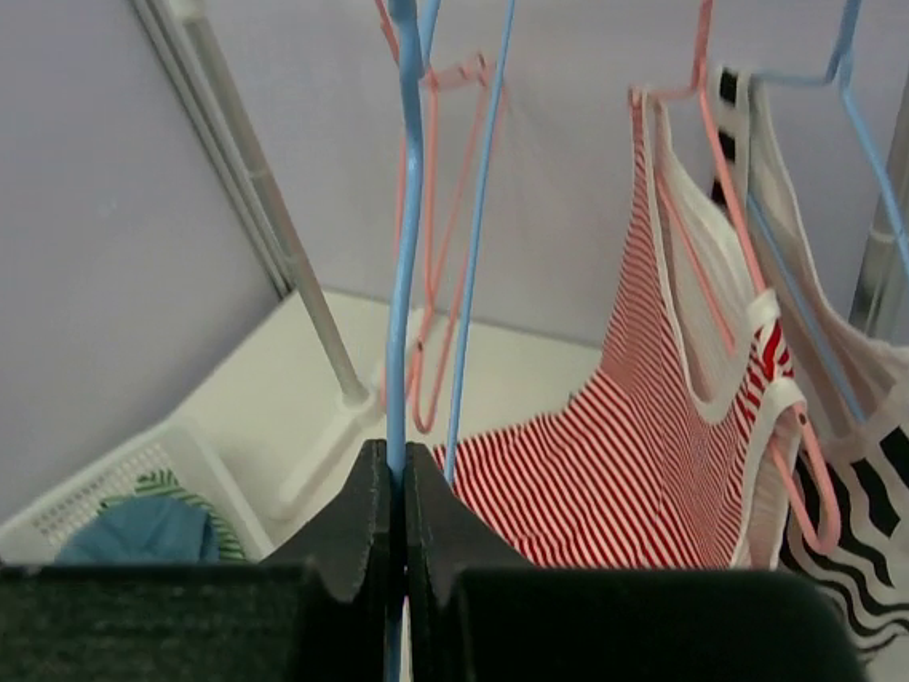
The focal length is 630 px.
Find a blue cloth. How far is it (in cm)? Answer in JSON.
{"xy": [146, 531], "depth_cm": 62.7}
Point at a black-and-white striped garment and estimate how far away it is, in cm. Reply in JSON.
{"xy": [866, 575], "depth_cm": 33.2}
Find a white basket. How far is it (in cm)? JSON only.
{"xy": [39, 531], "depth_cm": 71.3}
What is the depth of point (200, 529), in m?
0.632
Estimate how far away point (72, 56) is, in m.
0.741
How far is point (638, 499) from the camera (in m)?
0.600
